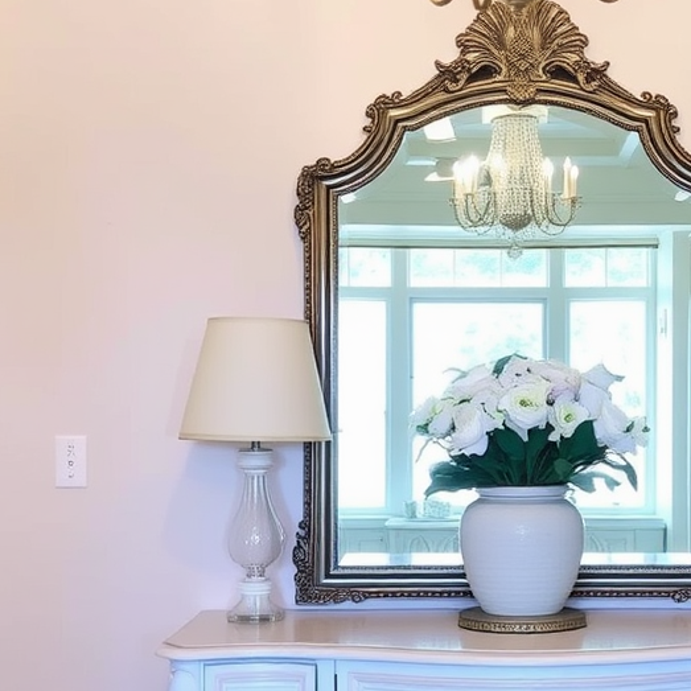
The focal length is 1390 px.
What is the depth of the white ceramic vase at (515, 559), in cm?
264.5
